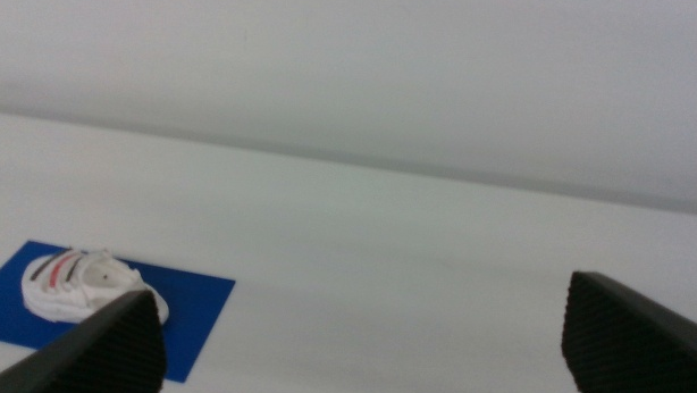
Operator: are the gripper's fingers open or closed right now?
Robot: open, wide apart
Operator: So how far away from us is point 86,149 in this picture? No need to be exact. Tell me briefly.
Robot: Roughly 23 in from the viewpoint.
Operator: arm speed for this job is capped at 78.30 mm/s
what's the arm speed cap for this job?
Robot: the arm speed is capped at 78.30 mm/s.
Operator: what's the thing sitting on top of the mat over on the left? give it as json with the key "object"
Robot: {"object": "shoe"}
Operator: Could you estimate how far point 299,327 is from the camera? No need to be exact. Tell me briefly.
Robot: Estimated at 17 in.
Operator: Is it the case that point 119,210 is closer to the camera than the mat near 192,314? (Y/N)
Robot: N
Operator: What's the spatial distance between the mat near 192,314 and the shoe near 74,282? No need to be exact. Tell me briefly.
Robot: I'd say 4 in.
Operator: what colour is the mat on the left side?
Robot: the mat is blue.
